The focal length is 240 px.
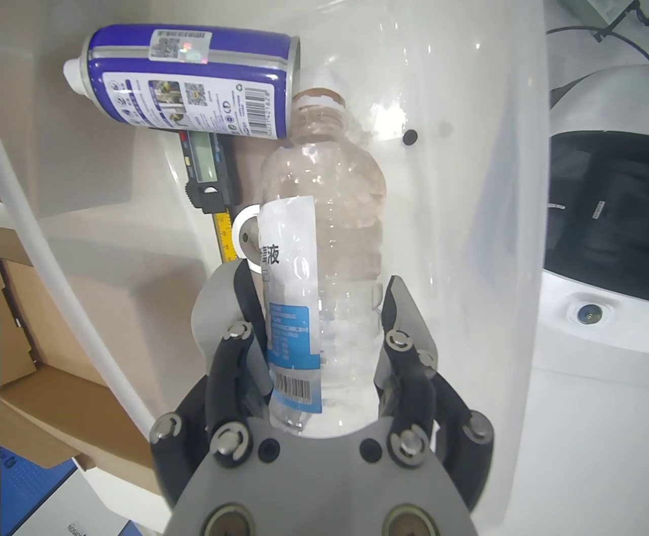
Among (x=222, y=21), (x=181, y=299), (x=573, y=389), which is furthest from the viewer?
(x=573, y=389)

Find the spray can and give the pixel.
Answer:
[188,82]

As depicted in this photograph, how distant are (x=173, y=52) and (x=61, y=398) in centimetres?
41.3

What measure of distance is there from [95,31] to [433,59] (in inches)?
6.35

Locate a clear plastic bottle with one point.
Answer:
(330, 202)

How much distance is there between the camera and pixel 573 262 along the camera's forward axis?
537 mm

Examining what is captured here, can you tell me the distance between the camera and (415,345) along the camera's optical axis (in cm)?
9.4

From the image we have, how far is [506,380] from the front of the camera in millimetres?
186

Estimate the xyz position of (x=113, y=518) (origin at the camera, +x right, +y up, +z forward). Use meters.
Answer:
(-2.569, -2.957, 2.615)

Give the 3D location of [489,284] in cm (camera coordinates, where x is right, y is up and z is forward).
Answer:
(11.4, -0.3, 16.1)

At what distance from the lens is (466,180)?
5.57 inches

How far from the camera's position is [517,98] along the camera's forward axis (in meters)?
0.122

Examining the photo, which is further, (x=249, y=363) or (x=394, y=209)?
(x=394, y=209)

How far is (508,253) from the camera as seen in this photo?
152mm

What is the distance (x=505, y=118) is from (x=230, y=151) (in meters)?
0.162

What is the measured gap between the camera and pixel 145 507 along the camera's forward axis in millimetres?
466

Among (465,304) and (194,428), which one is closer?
(194,428)

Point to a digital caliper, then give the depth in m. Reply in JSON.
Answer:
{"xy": [202, 167], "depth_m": 0.142}

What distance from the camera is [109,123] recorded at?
156 mm

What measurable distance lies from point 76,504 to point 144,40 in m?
4.032
